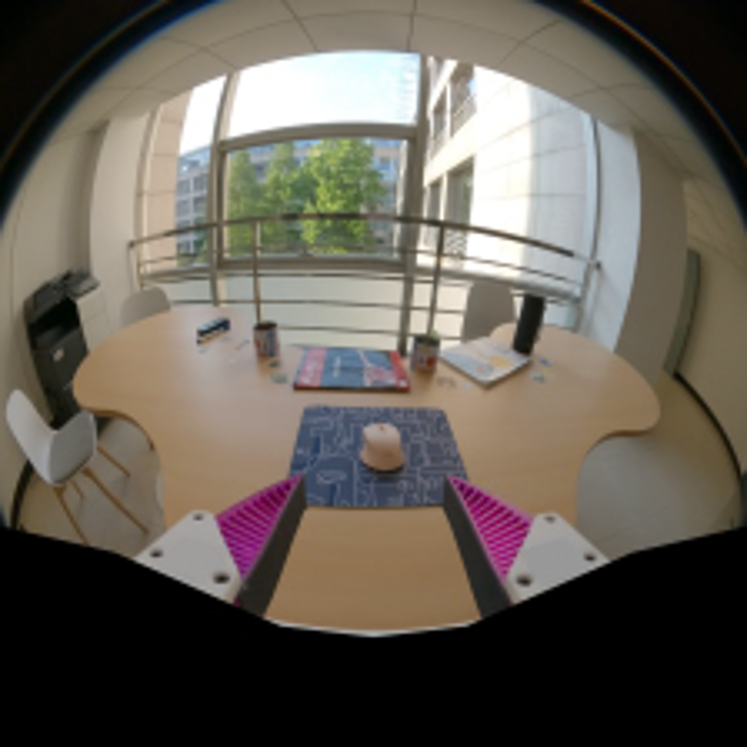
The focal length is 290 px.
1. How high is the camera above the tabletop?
about 0.388 m
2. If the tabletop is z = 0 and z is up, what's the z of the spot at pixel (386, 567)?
about 0.000 m
